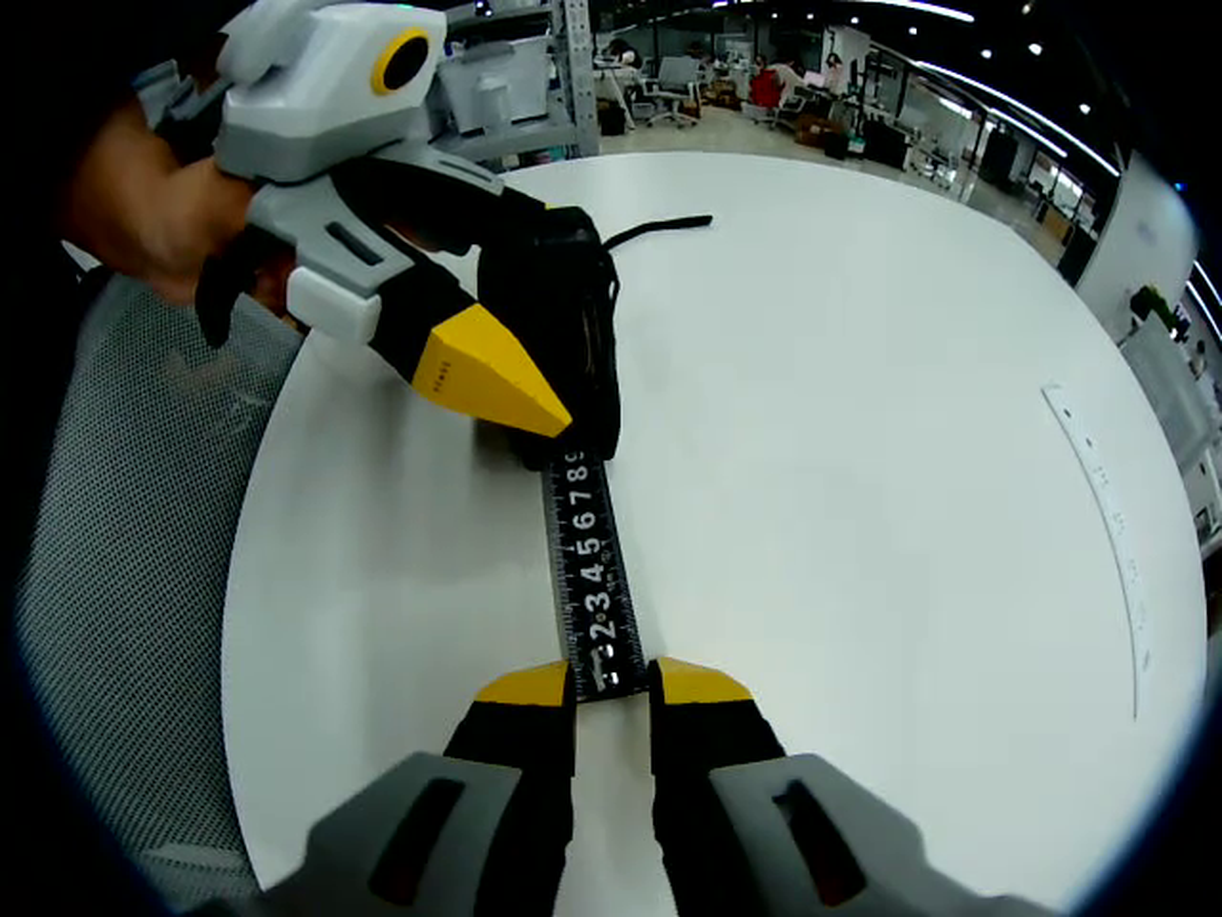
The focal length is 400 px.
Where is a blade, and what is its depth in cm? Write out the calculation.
Pixel: (589, 554)
Opposite edges: (558, 581), (623, 567)
Apparent size = √((623 − 558)² + (581 − 567)²) = 66 px
Actual size ≈ 2.2 cm
Depth = focal length × actual size ÷ apparent size = 400 × 2.2 ÷ 66 = 13.3 cm
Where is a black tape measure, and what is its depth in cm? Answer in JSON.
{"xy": [568, 287], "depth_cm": 11.7}
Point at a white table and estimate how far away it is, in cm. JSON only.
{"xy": [841, 383], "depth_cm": 18.3}
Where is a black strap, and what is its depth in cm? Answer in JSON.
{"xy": [686, 222], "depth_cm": 26.4}
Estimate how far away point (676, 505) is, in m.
0.15
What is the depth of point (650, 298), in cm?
22.1
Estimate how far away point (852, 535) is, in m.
0.14
